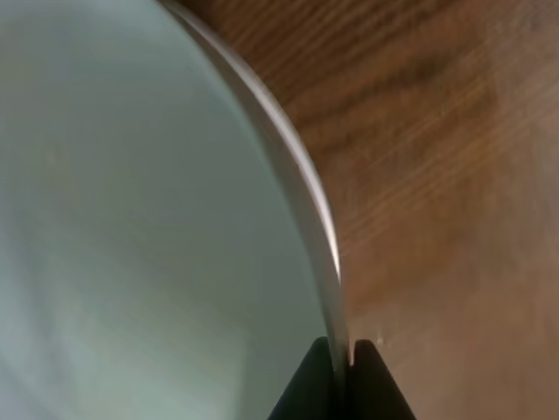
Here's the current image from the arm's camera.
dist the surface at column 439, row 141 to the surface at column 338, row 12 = 5 cm
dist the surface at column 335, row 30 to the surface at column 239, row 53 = 3 cm
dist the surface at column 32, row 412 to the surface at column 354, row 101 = 16 cm
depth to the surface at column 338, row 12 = 13 cm
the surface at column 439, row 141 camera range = 13 cm
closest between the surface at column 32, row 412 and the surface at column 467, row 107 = the surface at column 467, row 107
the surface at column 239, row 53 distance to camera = 14 cm
